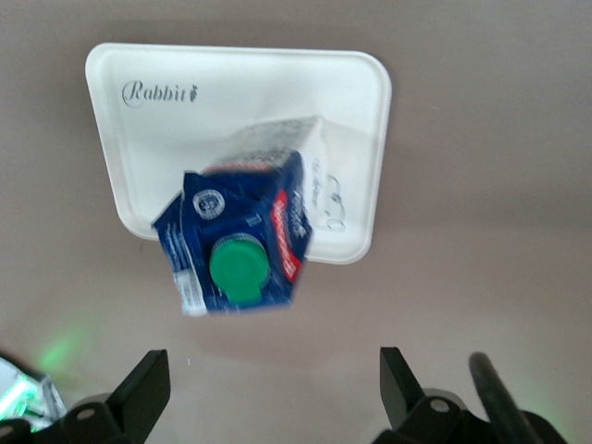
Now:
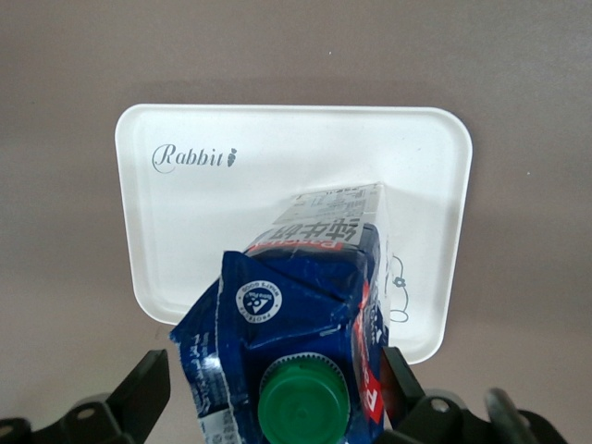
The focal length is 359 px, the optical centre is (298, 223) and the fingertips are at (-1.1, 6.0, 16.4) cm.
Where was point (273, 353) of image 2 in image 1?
[218, 234]
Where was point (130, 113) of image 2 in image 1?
[98, 51]
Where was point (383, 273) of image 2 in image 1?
[309, 187]
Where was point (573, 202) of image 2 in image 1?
[471, 133]
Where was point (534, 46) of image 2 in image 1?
out of view
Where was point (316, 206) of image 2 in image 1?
[263, 136]
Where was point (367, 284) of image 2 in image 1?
[285, 191]
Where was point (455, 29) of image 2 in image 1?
out of view
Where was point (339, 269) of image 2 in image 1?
[261, 182]
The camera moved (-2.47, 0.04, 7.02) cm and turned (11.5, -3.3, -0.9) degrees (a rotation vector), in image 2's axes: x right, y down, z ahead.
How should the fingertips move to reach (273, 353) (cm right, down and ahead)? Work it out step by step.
Match in image 1: (218, 234)
Lens distortion: small
Without the rotation = (218, 234) rotated by (-11.5, 3.3, 0.9) degrees = (237, 306)
Parallax in y = 306 - 353 = -47 px
Pixels from centre = 306 - 223 = 83 px
Depth = (focal length * move down - pixels from centre * move ahead) / parallax = (359 * 0.04 - 83 * 7.02) / (-47) = (14.36 - 582.66) / (-47) = -568.3 / (-47) = 12.1 cm
Right of the camera = (x - centre x) * depth / focal length = (273 - 298) * 12.1 / 359 = -0.8 cm
Down from the camera = (y - centre y) * depth / focal length = (353 - 223) * 12.1 / 359 = 4.4 cm
Offset = (right, down, depth) - fingertips = (-0.8, 4.4, 12.1) - (-1.1, 6.0, 16.4) = (0.3, -1.6, -4.3) cm
Between the fingers? no
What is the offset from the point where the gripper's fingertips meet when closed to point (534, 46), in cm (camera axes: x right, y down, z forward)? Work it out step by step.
Match in image 1: out of view, so can't triangulate
Depth by eye ≈ 24.2 cm
Right of the camera ≈ 16.1 cm
Down from the camera ≈ -12.1 cm
Offset = (right, down, depth) - fingertips = (16.1, -12.1, 24.2) - (-1.1, 6.0, 16.4) = (17.2, -18.1, 7.8) cm
Between the fingers? no
